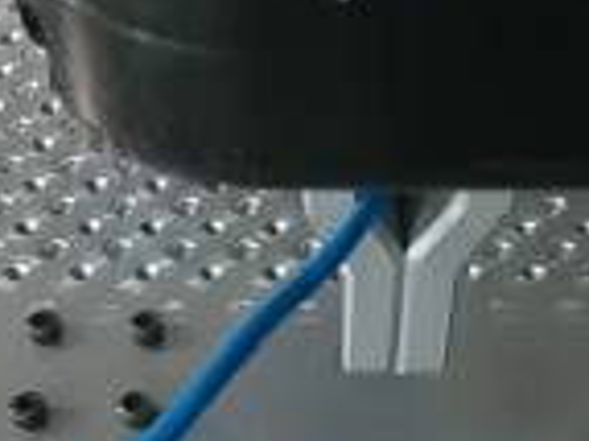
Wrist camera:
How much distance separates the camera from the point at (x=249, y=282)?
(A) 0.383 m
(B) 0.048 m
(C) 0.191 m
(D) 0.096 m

A

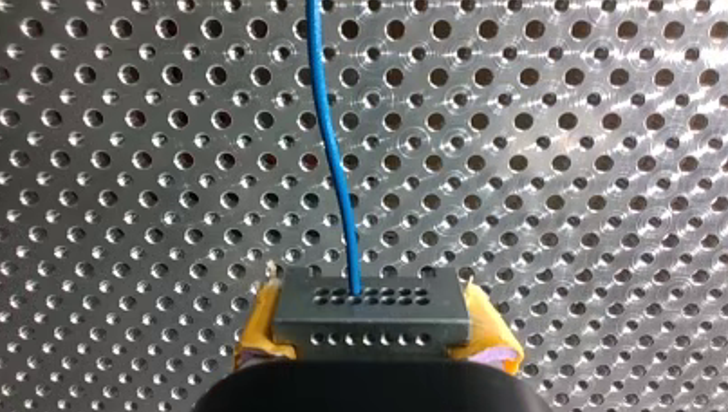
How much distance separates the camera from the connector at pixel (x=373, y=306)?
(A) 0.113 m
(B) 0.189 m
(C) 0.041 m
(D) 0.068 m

A

